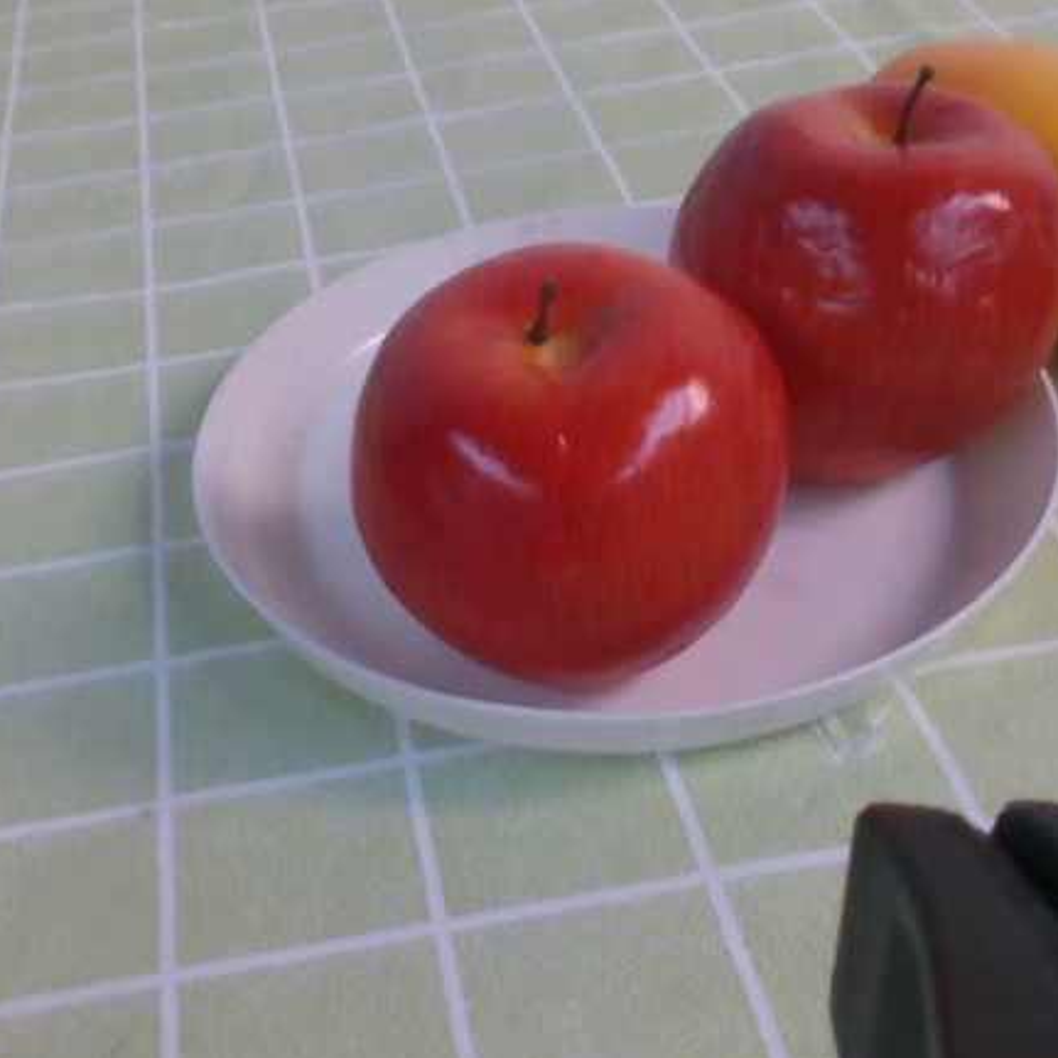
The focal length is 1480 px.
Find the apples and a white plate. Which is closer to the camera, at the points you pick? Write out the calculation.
Apples: at (570, 460), depth ≈ 24.4 cm
White plate: at (283, 460), depth ≈ 35.7 cm
Comparison: 24.4 < 35.7
Closer to the camera: apples
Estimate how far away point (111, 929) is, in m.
0.269
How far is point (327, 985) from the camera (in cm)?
25.5
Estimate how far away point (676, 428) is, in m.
0.248
